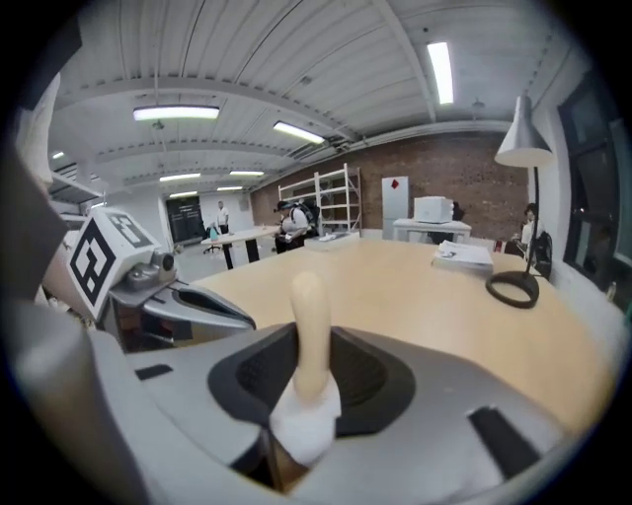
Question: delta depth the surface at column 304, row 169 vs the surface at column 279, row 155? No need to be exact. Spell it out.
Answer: three feet

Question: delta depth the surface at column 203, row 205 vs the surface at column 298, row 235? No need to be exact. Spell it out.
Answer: eleven feet

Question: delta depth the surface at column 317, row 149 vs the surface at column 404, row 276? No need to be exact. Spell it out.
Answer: eleven feet

